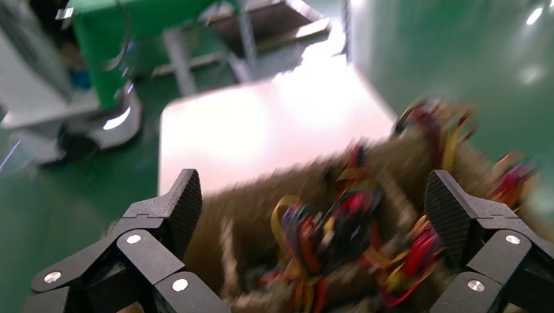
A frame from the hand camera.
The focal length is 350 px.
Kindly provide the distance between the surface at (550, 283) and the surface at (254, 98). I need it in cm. The distance is about 93.1 centimetres.
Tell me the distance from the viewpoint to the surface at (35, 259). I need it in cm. It's 143.9 centimetres away.
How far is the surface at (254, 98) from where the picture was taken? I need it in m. The depth is 0.986 metres.
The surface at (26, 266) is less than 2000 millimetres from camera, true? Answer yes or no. Yes
